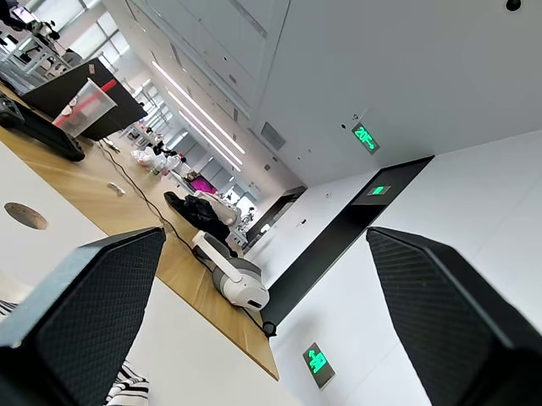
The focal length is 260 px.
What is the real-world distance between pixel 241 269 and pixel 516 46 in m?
1.825

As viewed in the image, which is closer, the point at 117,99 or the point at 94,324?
the point at 94,324

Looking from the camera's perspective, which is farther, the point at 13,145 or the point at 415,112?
the point at 415,112

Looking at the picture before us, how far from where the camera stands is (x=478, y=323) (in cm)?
5.1

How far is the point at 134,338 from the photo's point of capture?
82 millimetres

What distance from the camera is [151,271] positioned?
0.304 ft

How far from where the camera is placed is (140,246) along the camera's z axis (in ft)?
0.279

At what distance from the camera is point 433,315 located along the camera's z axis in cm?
6.5

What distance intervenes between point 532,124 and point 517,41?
1.758 feet

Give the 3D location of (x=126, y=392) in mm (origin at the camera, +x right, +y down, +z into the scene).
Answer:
(-123, 151, 222)

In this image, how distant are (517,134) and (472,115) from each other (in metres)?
0.293

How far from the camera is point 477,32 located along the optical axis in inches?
54.64

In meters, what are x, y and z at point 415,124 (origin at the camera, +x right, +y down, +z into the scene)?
(1.239, -0.794, 2.179)

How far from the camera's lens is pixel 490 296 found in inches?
2.16

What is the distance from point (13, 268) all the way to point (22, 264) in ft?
0.042

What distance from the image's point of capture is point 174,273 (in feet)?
1.747

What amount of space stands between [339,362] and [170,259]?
1.177m

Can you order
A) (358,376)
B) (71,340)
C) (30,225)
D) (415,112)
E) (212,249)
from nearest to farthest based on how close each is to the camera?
1. (71,340)
2. (30,225)
3. (212,249)
4. (358,376)
5. (415,112)

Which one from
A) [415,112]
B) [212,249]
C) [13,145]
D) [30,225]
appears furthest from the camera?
[415,112]

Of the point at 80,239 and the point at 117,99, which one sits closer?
the point at 80,239

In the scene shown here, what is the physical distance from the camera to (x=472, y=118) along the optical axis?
5.875ft

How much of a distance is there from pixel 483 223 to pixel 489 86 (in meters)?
0.891

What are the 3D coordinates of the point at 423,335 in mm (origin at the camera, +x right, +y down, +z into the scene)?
(41, 31, 69)
